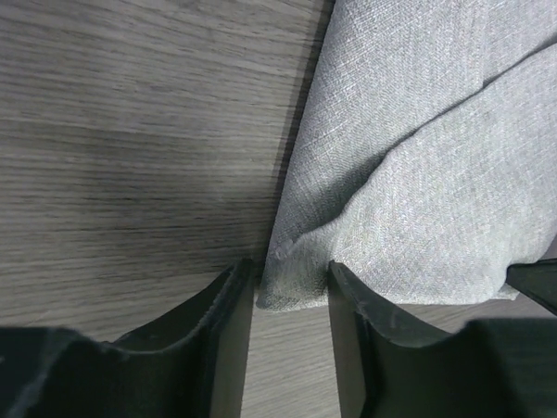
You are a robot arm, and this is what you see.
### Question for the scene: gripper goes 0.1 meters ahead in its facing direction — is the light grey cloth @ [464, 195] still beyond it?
No.

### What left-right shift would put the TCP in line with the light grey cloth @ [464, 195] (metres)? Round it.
right by 0.10

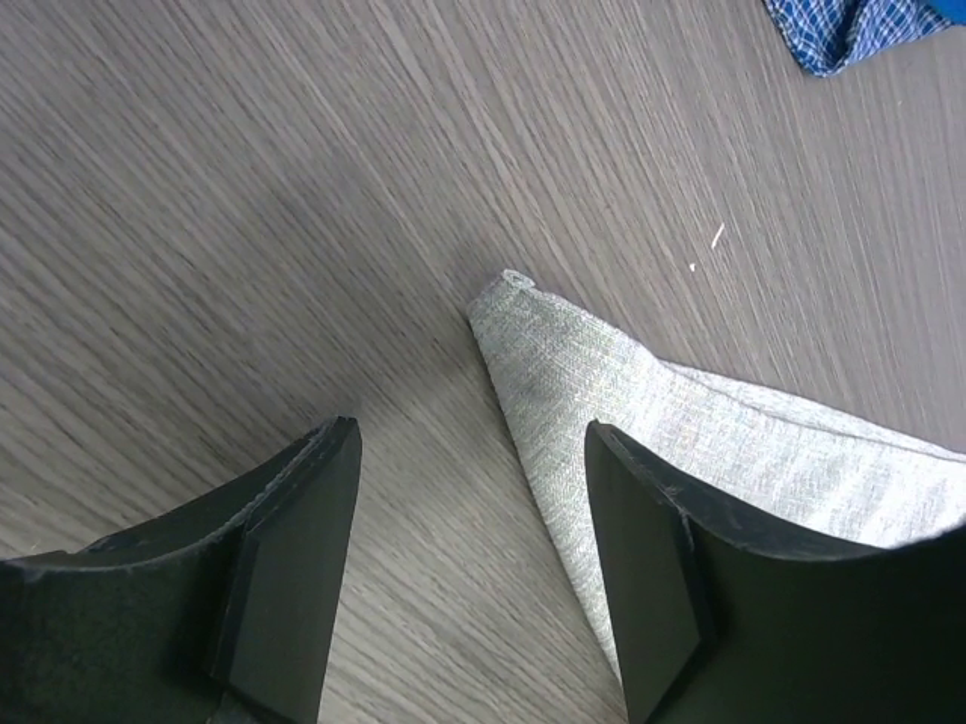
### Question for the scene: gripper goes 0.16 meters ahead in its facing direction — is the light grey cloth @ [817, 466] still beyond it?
No.

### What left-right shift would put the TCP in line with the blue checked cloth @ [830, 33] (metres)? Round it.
right by 0.14

